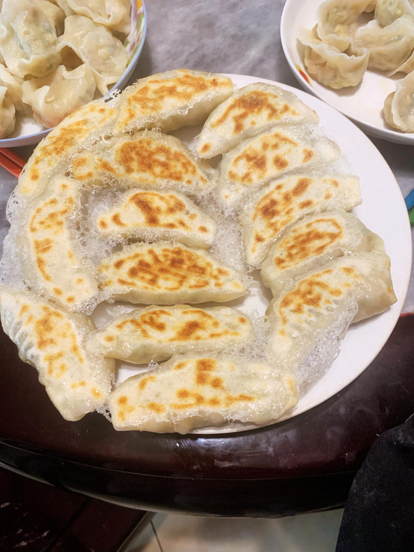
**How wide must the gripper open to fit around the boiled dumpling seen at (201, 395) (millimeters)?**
39 millimetres.

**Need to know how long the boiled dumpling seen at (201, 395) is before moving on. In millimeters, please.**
103 millimetres.

